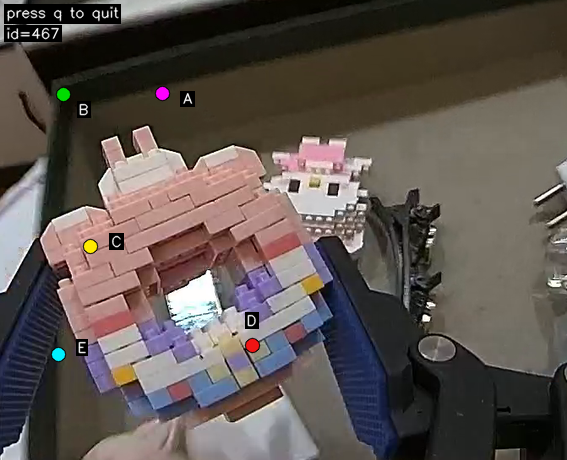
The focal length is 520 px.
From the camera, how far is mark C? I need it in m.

0.095 m.

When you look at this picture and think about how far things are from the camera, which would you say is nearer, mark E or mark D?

Mark D.

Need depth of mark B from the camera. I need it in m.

0.216 m.

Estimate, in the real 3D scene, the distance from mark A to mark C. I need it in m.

0.154 m.

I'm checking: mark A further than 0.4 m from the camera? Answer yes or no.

No.

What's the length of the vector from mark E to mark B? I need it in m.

0.119 m.

